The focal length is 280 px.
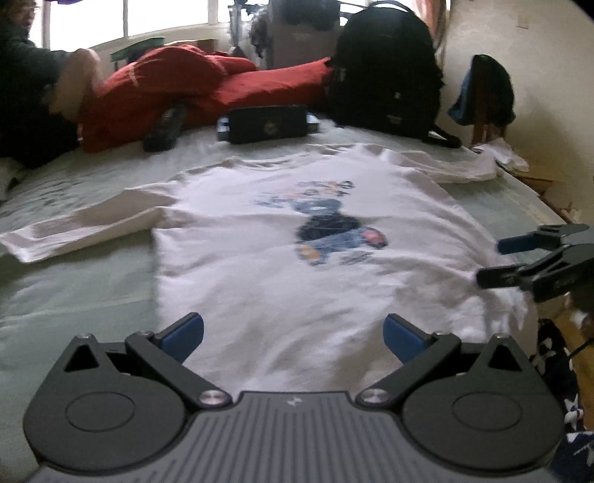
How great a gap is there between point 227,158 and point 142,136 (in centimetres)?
42.2

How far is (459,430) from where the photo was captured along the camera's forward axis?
0.042m

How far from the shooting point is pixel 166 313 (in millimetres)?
214

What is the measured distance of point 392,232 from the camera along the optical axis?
31.4 cm

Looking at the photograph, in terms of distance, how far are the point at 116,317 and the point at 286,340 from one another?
0.161m

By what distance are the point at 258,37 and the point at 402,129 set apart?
139.6cm

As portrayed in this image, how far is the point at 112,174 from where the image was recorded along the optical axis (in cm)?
50.4

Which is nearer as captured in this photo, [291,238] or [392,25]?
[291,238]

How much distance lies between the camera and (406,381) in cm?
6.5

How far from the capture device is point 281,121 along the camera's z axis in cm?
60.8

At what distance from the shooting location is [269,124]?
60.2 cm

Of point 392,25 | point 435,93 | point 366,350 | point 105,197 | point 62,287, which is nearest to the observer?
point 366,350

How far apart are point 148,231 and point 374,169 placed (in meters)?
0.362

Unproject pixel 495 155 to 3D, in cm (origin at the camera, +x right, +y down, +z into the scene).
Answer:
(90.3, -42.4, 94.6)

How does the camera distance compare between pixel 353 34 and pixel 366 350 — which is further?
pixel 353 34

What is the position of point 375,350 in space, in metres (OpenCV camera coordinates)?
(0.063, 0.078, 0.199)

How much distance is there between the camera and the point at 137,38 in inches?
58.95

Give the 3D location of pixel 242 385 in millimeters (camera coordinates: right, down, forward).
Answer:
(-37, 95, 176)

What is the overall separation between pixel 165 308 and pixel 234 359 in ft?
0.256

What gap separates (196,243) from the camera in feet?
0.972

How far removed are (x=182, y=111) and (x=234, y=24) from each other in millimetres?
1554

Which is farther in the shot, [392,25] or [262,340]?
[392,25]

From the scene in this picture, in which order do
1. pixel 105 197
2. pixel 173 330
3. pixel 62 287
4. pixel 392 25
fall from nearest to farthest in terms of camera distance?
1. pixel 173 330
2. pixel 62 287
3. pixel 105 197
4. pixel 392 25
